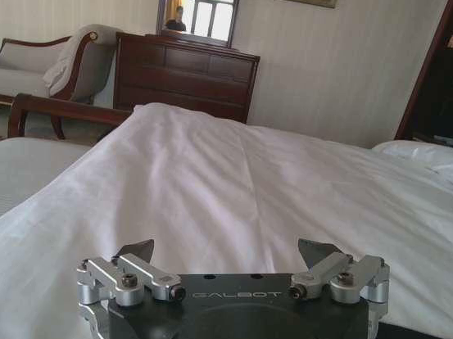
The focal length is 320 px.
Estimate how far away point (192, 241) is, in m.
0.459
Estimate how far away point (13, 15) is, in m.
2.975
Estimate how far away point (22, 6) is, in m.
2.949
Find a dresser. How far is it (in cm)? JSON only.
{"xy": [185, 74], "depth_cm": 265.5}
